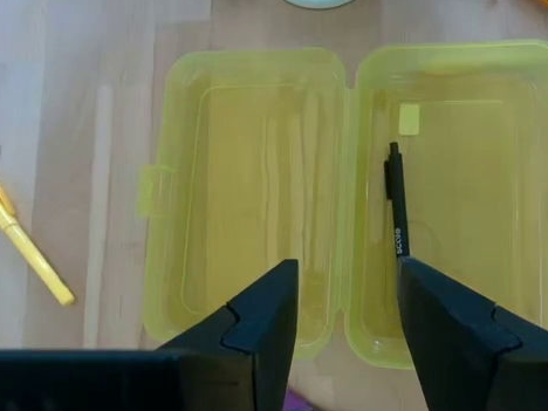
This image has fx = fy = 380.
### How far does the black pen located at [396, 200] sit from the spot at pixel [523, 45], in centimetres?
16 cm.

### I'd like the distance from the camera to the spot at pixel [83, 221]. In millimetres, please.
315 mm.

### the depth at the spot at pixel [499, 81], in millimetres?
275 mm.

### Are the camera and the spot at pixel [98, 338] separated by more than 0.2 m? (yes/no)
Yes.

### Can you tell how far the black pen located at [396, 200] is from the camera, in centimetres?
27 cm.

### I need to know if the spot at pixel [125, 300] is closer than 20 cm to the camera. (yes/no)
No.

